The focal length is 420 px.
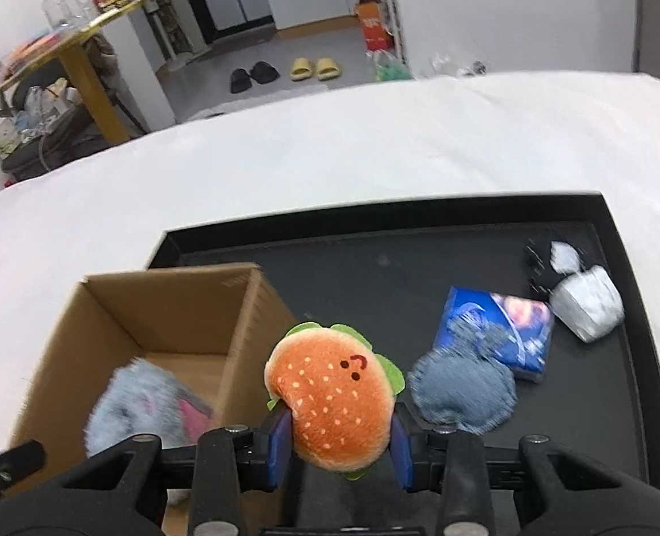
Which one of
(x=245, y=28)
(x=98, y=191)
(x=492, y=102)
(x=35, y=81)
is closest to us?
(x=492, y=102)

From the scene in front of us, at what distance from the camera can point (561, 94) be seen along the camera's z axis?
0.499m

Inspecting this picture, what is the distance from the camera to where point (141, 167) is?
64.0cm

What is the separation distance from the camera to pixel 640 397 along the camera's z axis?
216 mm

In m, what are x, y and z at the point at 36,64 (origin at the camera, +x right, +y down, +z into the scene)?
(-0.738, -0.534, 0.790)

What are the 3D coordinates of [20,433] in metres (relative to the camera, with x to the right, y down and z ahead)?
(-0.199, 0.099, 0.201)

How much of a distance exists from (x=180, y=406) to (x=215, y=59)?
2.931 metres

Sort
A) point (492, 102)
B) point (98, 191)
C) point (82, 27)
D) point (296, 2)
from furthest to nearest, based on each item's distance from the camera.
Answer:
point (296, 2) > point (82, 27) > point (98, 191) > point (492, 102)

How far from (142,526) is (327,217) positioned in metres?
0.331

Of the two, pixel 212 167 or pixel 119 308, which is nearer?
pixel 119 308

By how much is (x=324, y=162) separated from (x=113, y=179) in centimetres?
38.8

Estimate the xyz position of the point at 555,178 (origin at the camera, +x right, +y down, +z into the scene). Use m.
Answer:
(0.230, -0.097, 0.386)

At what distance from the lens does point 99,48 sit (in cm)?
130.1

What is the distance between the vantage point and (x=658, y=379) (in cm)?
19.7

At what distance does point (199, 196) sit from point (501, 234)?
36.4 centimetres

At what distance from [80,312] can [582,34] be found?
171.6 cm

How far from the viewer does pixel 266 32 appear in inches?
108.66

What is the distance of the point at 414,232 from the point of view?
363 mm

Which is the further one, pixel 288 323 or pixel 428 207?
pixel 428 207

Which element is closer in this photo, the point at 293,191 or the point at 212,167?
the point at 293,191

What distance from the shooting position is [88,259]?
1.634 feet

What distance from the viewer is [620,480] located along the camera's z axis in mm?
60

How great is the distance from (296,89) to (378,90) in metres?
1.328
